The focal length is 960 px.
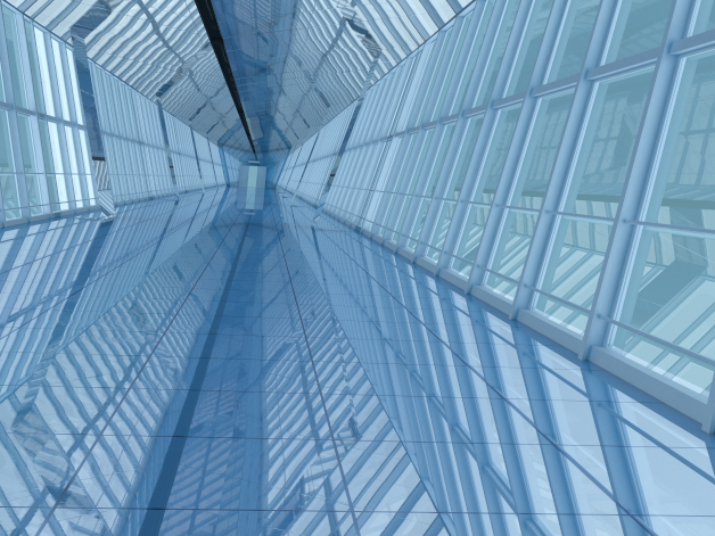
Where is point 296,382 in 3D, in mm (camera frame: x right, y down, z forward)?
(-338, 597, 6063)

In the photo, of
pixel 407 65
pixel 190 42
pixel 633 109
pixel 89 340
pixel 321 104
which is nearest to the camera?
pixel 89 340

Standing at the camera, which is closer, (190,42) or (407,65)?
(190,42)

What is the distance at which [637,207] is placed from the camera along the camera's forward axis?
287 inches

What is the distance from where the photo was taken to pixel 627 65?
26.5ft

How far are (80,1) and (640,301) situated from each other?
58.9 ft

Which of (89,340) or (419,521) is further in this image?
(89,340)

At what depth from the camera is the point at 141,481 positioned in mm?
4124

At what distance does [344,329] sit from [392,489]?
4.05m

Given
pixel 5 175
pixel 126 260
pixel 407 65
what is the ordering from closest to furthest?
pixel 126 260
pixel 407 65
pixel 5 175

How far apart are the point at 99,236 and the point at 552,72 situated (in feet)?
46.1

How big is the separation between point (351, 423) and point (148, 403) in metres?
1.03

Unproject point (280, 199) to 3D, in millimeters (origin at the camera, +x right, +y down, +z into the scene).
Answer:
(-4123, -3523, 53916)

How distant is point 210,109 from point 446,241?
3124 centimetres

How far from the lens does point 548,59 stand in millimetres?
11169

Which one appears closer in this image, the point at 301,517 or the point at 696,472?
the point at 301,517

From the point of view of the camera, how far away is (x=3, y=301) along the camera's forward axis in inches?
348

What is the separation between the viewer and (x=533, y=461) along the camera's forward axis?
466cm

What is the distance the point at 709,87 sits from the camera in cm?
3150

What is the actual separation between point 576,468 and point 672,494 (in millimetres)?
437

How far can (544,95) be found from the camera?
10.9 meters

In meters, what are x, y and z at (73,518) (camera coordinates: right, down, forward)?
(-0.92, 0.76, 3.71)

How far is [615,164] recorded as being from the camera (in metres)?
27.1
